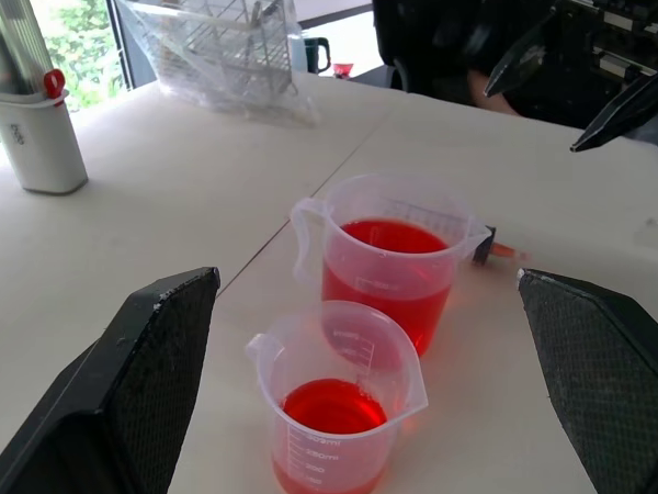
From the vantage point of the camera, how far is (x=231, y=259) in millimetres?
359

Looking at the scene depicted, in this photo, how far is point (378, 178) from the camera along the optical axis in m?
0.301

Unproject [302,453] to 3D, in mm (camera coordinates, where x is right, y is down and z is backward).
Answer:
(-12, 89, -186)

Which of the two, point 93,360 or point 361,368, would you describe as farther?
point 361,368

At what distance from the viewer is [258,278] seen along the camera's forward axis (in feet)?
1.137

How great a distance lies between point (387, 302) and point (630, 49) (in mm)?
198

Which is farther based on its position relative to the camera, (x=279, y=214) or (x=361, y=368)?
(x=279, y=214)

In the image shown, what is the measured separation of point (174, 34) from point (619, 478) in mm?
595

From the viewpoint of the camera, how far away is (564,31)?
0.271 meters

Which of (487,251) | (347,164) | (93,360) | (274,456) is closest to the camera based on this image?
(93,360)

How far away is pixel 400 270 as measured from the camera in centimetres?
24.3

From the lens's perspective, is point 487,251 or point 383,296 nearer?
point 383,296

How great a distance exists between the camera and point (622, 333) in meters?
0.067

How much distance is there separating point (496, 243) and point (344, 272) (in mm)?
195

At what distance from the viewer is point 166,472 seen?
68 millimetres

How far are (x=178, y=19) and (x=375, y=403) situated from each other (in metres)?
0.495

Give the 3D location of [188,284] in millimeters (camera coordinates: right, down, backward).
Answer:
(-27, 7, -82)

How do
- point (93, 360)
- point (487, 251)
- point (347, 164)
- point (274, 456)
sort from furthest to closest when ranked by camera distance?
point (347, 164), point (487, 251), point (274, 456), point (93, 360)

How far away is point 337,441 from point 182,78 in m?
0.563

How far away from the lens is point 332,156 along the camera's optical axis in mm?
528

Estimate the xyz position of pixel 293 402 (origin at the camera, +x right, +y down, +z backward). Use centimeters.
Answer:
(-1.9, 8.2, -22.9)

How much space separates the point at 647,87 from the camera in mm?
233

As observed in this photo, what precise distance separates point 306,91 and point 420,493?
1.941 feet
